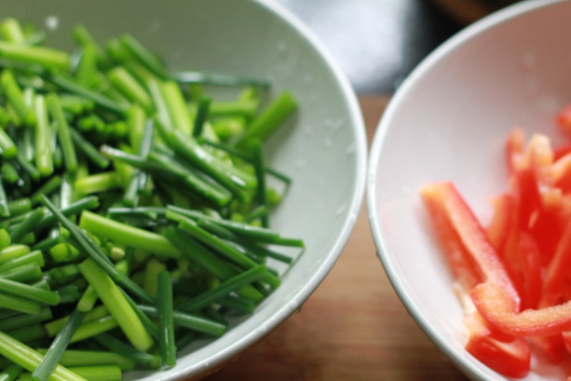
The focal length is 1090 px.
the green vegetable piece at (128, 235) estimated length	29 millimetres.
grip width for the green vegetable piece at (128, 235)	5 millimetres.
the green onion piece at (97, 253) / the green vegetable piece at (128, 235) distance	12 millimetres.
